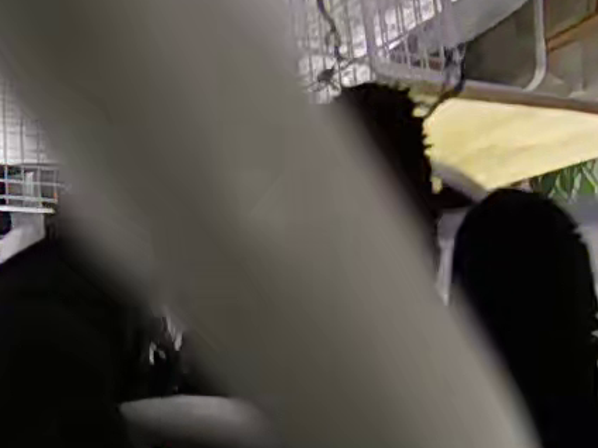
Input: What's the depth of pixel 518,166 in this frame? Give it in m.
Output: roughly 0.550 m
Input: Find how much deeper pixel 485,161 is than pixel 432,137 in this image. Give it in m.
Output: roughly 0.080 m
Input: what is distance of pixel 554,57 to the camera
Give it in m.
Output: roughly 0.885 m
Input: So how far is pixel 432,137 from pixel 518,166? Give it in m.
Output: roughly 0.140 m
